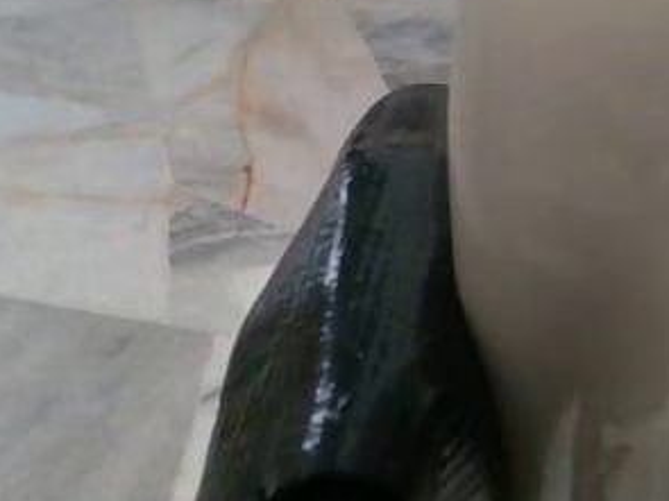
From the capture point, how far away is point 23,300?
1009 millimetres

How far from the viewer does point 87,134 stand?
1186mm

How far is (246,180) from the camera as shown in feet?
3.733

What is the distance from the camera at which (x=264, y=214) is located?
110.1cm

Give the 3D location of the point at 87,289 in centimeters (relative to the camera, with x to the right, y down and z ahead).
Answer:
(-25.6, 3.6, 102.1)

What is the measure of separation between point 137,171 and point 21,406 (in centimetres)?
32.6

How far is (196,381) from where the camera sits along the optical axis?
948 millimetres

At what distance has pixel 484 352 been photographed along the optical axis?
74 mm

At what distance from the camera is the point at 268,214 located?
1101mm

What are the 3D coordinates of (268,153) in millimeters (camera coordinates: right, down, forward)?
(-81, -125, 1175)

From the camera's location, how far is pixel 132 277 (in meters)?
1.031

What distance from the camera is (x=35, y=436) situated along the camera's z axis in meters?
0.913

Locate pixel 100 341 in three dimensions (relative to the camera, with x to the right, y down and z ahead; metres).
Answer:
(-0.230, 0.087, 0.979)
